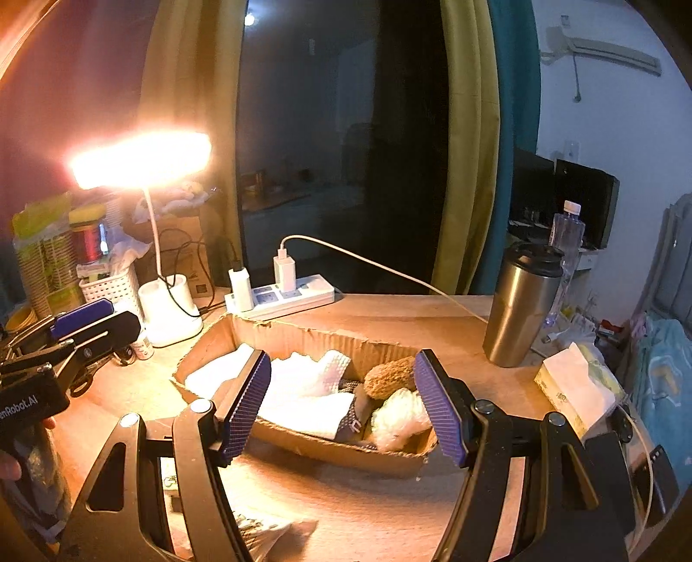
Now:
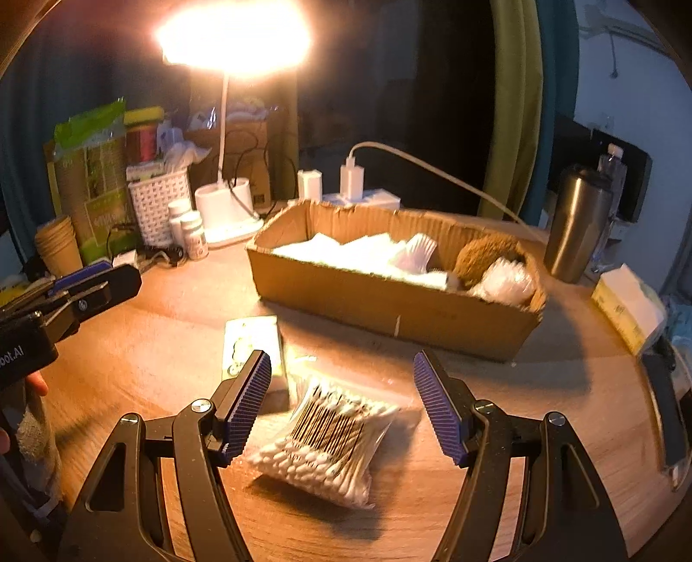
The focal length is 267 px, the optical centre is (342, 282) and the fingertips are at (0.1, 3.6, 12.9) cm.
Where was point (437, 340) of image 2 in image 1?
[338, 462]
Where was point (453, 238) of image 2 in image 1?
[366, 354]
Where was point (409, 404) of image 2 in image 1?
[304, 517]
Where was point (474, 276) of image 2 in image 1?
[379, 398]
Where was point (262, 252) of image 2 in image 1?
[180, 385]
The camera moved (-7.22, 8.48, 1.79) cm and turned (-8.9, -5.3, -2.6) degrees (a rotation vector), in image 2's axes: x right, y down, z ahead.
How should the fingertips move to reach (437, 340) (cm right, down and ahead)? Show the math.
Match in image 1: (338, 462)
Lens distortion: too large to triangulate
Depth ≈ 21.2 cm
Right of the camera ≈ 8.1 cm
Down from the camera ≈ 4.9 cm
From the fingertips = (right, down, depth) − fingertips = (8.1, 4.9, 21.2) − (0.1, 3.6, 12.9) = (8.0, 1.3, 8.3) cm
Would the fingertips close on that exact spot? no
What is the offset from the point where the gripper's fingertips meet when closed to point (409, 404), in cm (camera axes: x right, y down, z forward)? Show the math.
Match in image 1: (304, 517)
Lens distortion: too large to triangulate
Depth ≈ 17.8 cm
Right of the camera ≈ 5.0 cm
Down from the camera ≈ 9.0 cm
From the fingertips = (right, down, depth) − fingertips = (5.0, 9.0, 17.8) − (0.1, 3.6, 12.9) = (4.9, 5.4, 4.9) cm
Would the fingertips close on that exact spot? no
